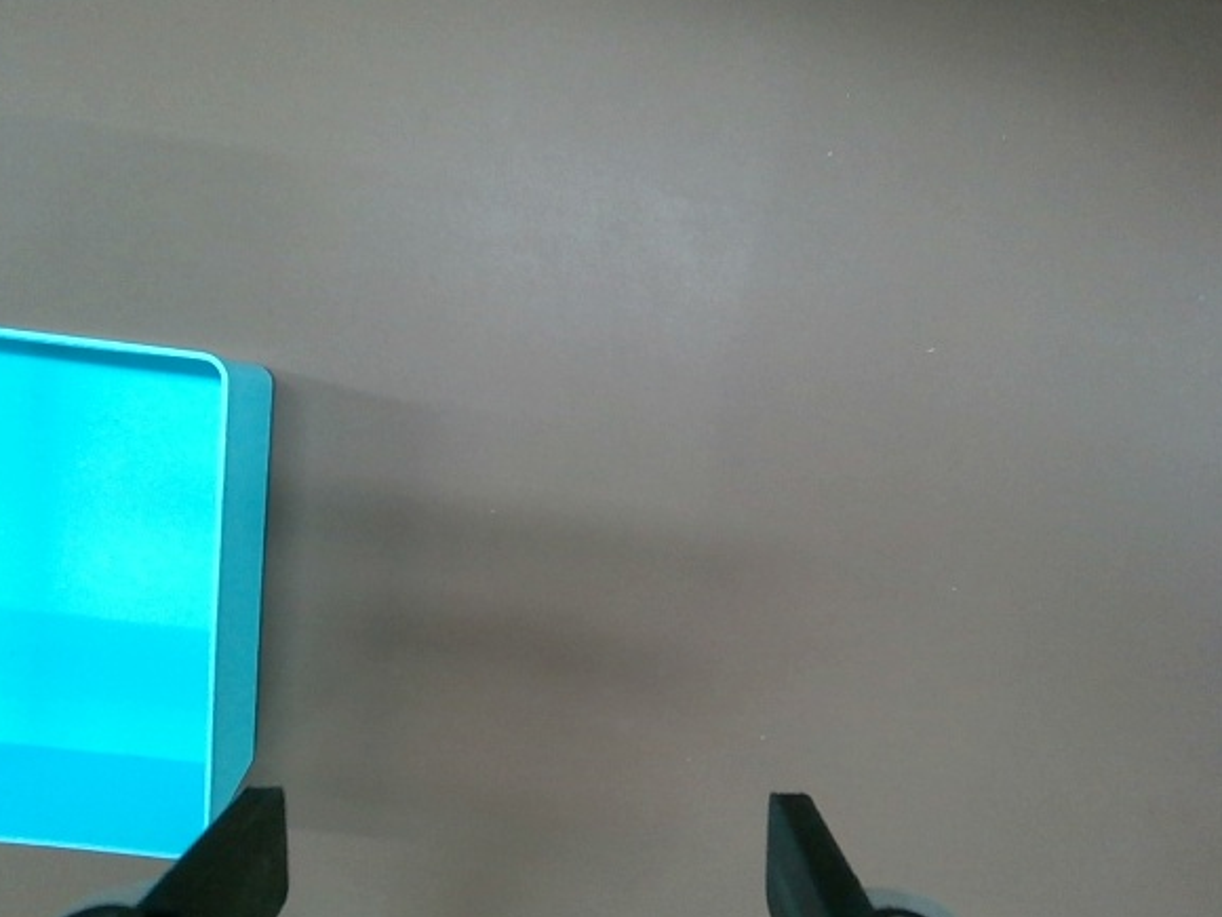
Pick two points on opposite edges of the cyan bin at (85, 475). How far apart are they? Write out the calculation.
Physical size: about 33.5 cm
Edges: (61, 844), (87, 341)
Apparent size = sqrt((87 - 61)^2 + (844 - 341)^2) = 504 px
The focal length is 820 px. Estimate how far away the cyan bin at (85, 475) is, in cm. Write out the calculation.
Distance from the camera = focal length * physical size / apparent size = 820 * 33.5 / 504 = 54.5 cm
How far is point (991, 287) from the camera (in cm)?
57.0
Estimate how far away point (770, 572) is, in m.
0.60
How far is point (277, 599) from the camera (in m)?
0.60
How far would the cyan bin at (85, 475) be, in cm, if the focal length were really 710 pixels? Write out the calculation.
Distance from the camera = focal length * physical size / apparent size = 710 * 33.5 / 504 = 47.2 cm
